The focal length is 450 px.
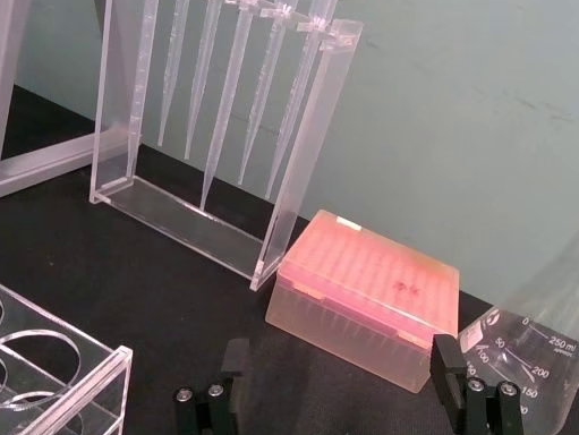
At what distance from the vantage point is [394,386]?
0.286 meters

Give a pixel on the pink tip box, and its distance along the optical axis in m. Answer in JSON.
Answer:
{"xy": [364, 300], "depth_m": 0.271}

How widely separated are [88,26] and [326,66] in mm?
678

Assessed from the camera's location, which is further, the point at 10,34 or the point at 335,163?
the point at 335,163

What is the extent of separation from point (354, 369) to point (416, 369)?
40mm

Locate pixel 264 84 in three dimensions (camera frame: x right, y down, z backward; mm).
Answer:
(-17, -90, -302)

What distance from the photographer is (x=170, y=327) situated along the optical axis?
0.910 feet

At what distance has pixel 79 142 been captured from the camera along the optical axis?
1.318ft

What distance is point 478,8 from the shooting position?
55.9 cm

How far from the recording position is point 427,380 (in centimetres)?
29.7

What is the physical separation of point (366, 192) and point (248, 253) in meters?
0.400

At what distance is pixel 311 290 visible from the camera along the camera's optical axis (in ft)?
0.913

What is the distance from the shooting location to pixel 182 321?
28.5cm

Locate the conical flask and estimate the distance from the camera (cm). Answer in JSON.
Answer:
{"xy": [568, 331], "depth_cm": 24.6}

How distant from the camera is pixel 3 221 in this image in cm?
31.5

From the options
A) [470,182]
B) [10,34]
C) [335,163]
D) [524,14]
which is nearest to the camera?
[10,34]

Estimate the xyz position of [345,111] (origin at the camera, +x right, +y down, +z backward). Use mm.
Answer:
(85, -162, -675)

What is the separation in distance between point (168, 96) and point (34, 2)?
64.9 cm

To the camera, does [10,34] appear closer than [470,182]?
Yes
